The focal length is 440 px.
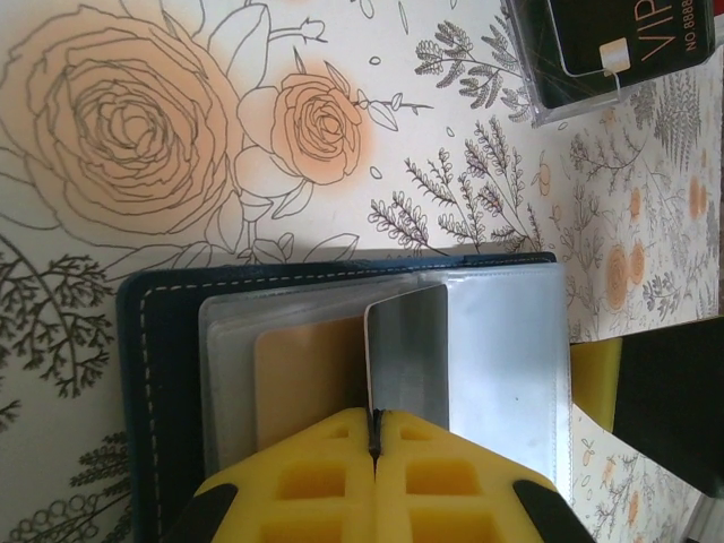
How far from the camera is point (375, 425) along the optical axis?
0.082m

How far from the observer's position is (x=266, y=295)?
3.68 inches

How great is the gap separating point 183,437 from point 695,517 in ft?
1.820

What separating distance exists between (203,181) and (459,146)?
90 mm

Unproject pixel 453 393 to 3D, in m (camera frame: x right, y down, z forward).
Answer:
(0.027, 0.038, 0.137)

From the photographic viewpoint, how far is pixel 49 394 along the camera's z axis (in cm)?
7.0

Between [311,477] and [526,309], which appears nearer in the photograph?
[311,477]

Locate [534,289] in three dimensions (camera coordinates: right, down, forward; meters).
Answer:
(0.063, 0.006, 0.164)

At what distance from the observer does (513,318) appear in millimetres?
155

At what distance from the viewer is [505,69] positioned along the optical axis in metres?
0.164

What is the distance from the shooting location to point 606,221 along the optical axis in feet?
0.796

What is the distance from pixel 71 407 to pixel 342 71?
92mm

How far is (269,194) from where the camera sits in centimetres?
9.7

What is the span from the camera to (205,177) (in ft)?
0.285

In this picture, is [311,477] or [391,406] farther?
[391,406]

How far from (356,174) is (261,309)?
44mm

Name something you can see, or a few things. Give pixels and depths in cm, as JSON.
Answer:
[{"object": "dark card", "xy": [617, 45], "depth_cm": 15.5}, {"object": "orange-tan credit card", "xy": [308, 379], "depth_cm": 9.7}, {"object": "grey credit card", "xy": [407, 351], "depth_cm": 11.5}]

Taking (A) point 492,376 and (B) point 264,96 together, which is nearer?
(B) point 264,96
